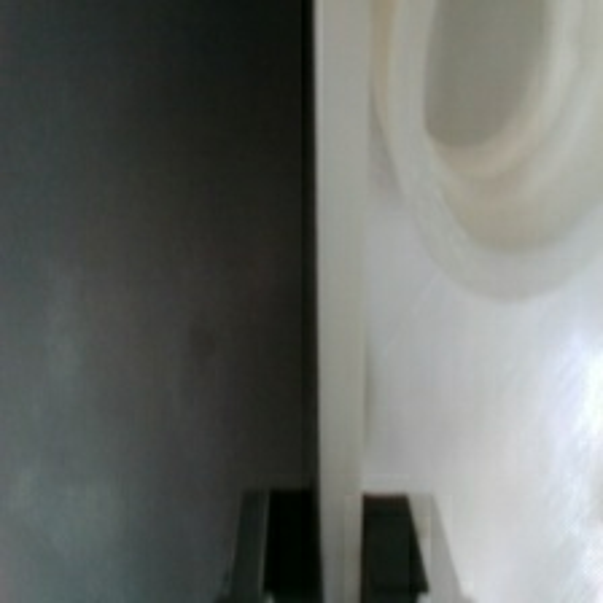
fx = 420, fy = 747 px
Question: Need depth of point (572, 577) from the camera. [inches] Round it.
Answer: Roughly 5 inches.

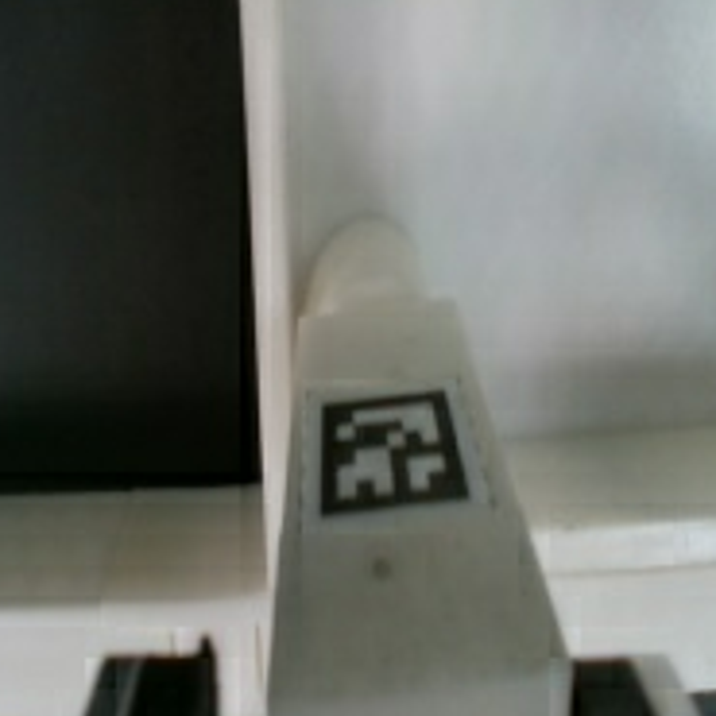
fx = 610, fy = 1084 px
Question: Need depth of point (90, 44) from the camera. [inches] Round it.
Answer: Roughly 5 inches.

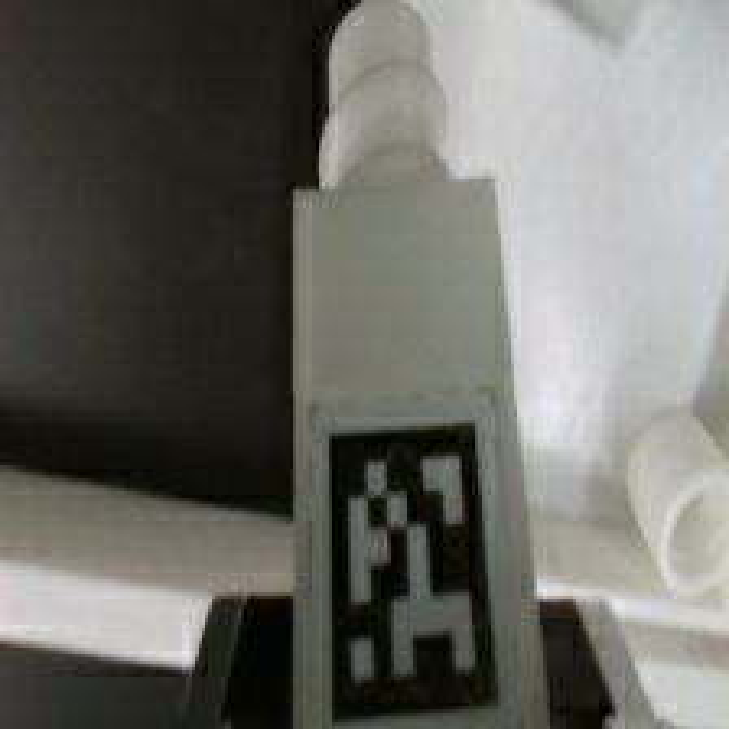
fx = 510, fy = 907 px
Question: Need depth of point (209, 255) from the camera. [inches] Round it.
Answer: Roughly 7 inches.

